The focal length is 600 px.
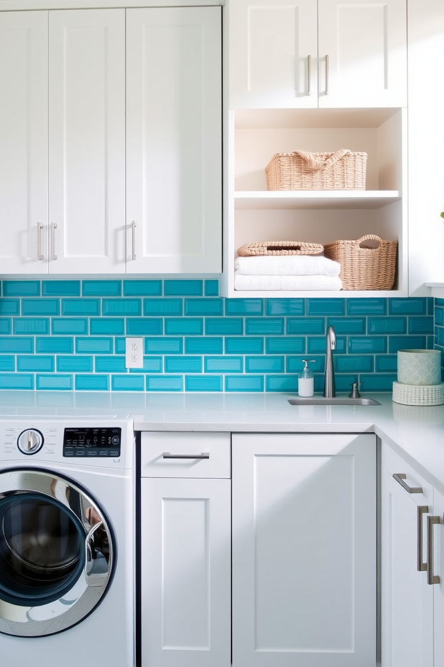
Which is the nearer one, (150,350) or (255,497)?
(255,497)

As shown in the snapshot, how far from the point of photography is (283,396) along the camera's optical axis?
2420 mm

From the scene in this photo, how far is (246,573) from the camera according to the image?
78.1 inches

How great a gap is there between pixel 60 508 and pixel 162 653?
1.94 feet

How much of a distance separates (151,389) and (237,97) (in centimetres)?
120

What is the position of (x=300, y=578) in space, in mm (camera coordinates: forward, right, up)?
(1984, 255, -799)

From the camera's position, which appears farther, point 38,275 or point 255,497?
point 38,275

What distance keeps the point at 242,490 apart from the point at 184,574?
1.12 ft

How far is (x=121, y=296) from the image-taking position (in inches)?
98.5

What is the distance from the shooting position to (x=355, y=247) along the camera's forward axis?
2175 mm

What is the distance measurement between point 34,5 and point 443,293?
5.87 ft

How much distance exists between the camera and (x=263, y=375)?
2.50 m

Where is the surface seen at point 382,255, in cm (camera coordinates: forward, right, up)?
(218, 58, 28)

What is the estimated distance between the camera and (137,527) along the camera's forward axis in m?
2.01

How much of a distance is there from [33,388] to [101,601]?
962mm

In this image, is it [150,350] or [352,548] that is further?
[150,350]

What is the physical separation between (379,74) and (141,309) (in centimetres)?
127

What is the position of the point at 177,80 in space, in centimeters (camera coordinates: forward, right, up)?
(216, -16, 92)

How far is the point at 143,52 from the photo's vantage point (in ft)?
7.07

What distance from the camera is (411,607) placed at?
1615 mm

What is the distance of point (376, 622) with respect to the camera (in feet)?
6.51
